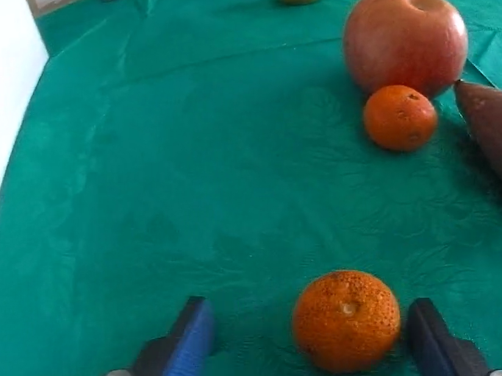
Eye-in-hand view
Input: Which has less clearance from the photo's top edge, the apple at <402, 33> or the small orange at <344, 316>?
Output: The apple
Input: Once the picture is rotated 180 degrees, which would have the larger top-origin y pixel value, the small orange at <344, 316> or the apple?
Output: The apple
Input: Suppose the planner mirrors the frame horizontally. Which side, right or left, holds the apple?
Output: Left
